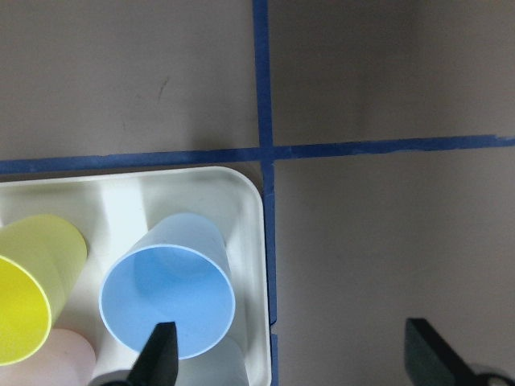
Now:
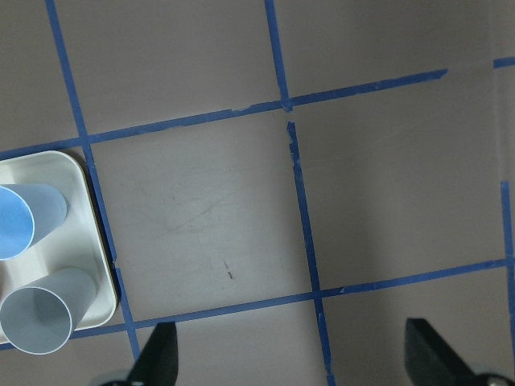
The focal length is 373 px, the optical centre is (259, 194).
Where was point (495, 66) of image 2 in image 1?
out of view
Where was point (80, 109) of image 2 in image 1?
[271, 105]
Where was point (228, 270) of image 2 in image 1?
hidden
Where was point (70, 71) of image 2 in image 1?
[267, 40]
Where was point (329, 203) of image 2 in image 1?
out of view
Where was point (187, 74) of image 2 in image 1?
[450, 73]
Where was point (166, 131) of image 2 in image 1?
[395, 155]
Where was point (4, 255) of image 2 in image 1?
hidden
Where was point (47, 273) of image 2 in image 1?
hidden
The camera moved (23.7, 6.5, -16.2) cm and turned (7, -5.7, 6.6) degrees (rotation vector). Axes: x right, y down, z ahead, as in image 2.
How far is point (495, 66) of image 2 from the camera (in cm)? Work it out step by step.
In image 1: out of view, so can't triangulate
Estimated depth ~ 42.2 cm
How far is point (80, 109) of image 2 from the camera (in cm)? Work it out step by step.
In image 1: (271, 105)
Lens distortion: small
With the camera's turn undone = (271, 105) rotated by (-7, 5.7, -6.6) degrees = (300, 149)
Disparity in x = 300 - 80 = 220 px
Pixels from centre = 300 - 259 = 41 px
Depth = (focal length * move right - pixels from centre * move ahead) / disparity = (373 * 23.7 - 41 * (-16.2)) / 220 = (8840.1 - (-664.2)) / 220 = 9504.3 / 220 = 43.2 cm
